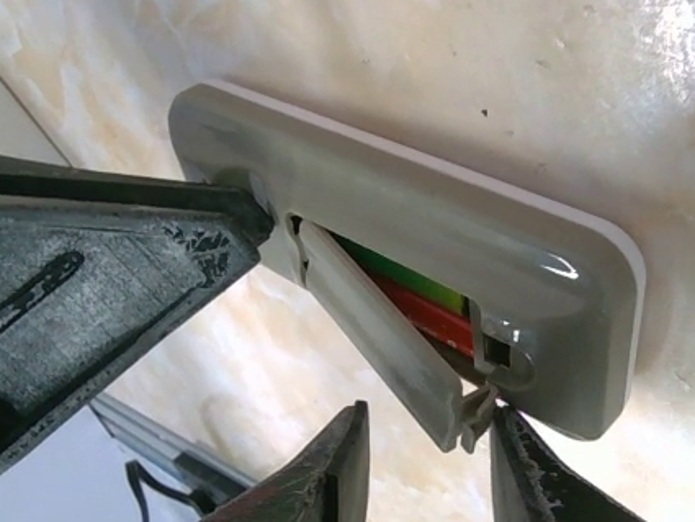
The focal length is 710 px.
Q1. Tell me how far into the scene pixel (345, 143) sits, measured from the camera. [centimeters] Roughly is fine. Leave out the unit.
A1. 15

Q2. Tell me how far into the scene pixel (219, 439) sits, measured from the camera. [centimeters] Roughly is fine. Leave out the unit.
A2. 43

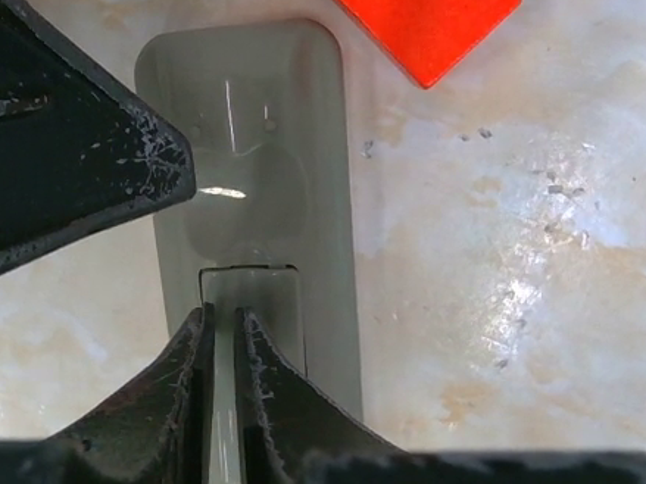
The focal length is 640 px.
Q3. Tell me how far into the scene pixel (114, 133) sits, measured from the camera. [centimeters] Roughly is fine. Leave out the unit.
A3. 11

Q4. Tell me how far into the scene pixel (552, 430) sits, measured from the camera. [centimeters] Roughly is fine. Leave out the unit.
A4. 18

